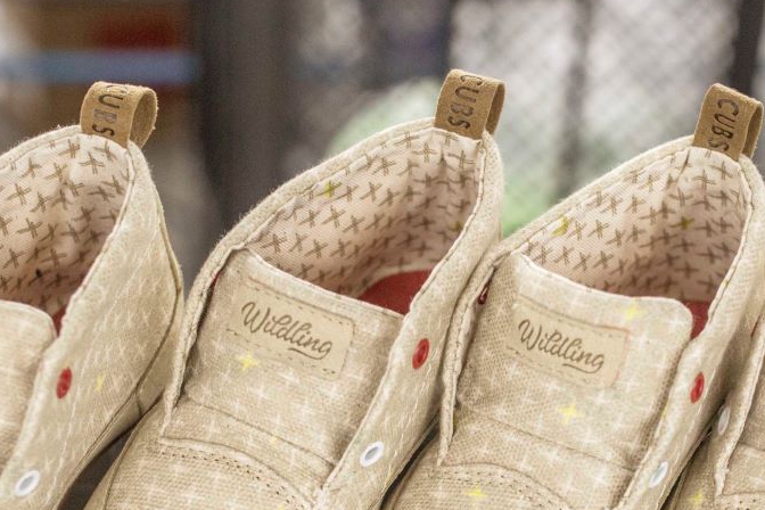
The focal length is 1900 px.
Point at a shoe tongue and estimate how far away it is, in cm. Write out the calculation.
Position in the image: (566, 380)
Opposite edges: (534, 478), (595, 289)
Apparent span = sqrt((595 - 534)^2 + (478 - 289)^2) = 199 px
Physical span ≈ 4.3 cm
Distance from the camera = focal length * physical span / apparent span = 1900 * 4.3 / 199 = 41.1 cm
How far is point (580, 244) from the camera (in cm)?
43.3
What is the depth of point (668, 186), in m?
0.44
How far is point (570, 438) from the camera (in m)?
0.41
